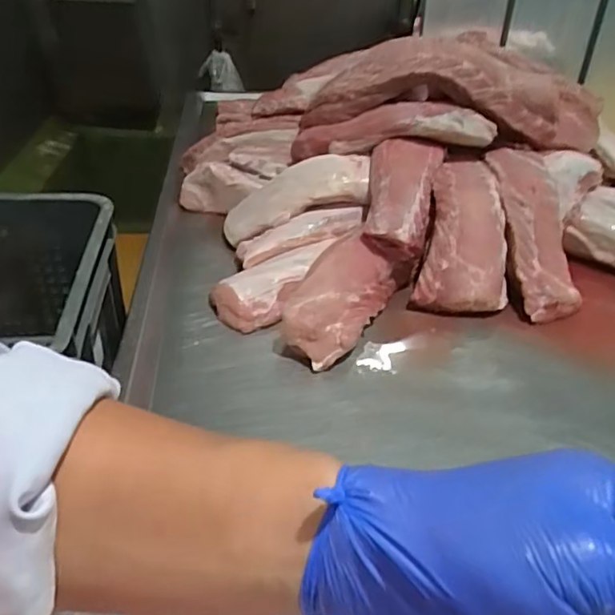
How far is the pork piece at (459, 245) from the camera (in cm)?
99.0
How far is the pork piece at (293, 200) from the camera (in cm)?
105.6
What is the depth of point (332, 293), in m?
0.849
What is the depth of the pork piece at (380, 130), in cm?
106.3
